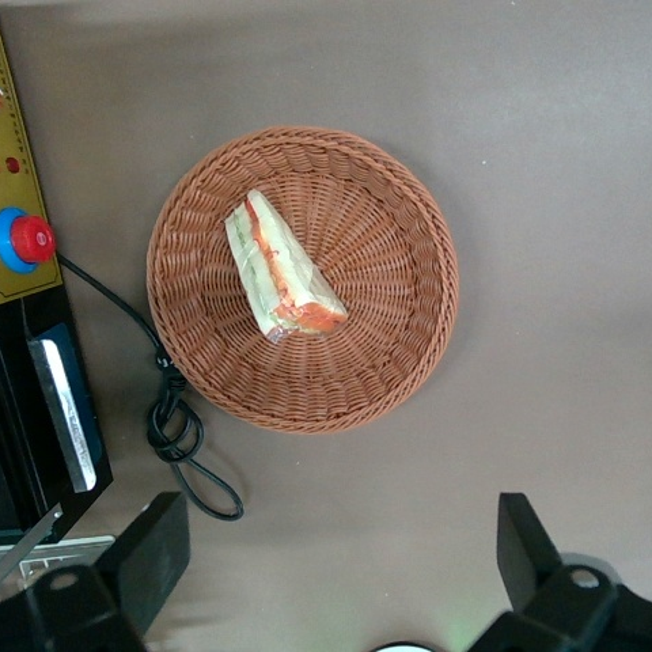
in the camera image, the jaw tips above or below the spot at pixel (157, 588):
Above
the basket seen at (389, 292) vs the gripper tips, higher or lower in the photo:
Higher
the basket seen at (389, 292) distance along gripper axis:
385 millimeters
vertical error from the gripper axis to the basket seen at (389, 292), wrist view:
30 millimeters up
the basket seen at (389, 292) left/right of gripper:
Right
